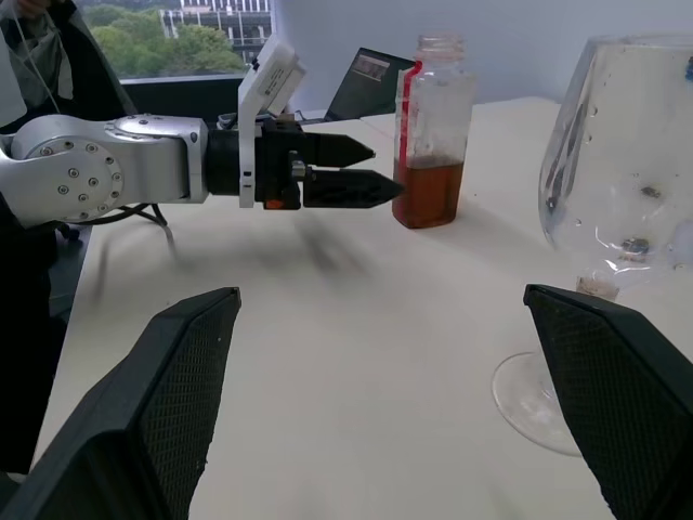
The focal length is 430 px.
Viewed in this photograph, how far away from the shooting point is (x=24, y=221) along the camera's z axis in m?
0.275

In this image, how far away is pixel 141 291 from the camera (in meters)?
0.311

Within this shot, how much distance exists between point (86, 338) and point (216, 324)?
23.4 centimetres

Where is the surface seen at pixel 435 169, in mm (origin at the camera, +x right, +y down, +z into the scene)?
(83, -79, 370)

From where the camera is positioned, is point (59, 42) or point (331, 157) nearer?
point (331, 157)

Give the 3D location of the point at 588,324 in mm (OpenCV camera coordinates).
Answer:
(46, 12, 79)

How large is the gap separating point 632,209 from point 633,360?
0.105 metres

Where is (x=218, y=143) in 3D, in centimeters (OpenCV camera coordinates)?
(-8.9, -8.6, 31.2)

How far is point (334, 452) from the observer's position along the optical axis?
0.662 feet

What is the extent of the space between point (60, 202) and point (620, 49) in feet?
1.012

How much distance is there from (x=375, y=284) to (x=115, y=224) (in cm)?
26.0

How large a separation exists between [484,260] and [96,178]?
0.955 ft

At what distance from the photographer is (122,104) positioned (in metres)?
1.016

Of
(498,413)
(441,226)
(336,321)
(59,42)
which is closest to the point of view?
(498,413)

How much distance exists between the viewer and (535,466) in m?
0.194

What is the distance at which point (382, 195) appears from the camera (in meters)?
0.337

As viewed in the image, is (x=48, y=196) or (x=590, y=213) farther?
(x=48, y=196)

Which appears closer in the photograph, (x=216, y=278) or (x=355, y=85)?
(x=216, y=278)

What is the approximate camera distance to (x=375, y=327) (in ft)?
0.913

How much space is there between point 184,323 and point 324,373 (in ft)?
0.588

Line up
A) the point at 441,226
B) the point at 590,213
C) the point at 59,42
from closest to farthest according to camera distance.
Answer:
the point at 590,213 → the point at 441,226 → the point at 59,42

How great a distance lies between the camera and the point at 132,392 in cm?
6.0

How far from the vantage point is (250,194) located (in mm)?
320
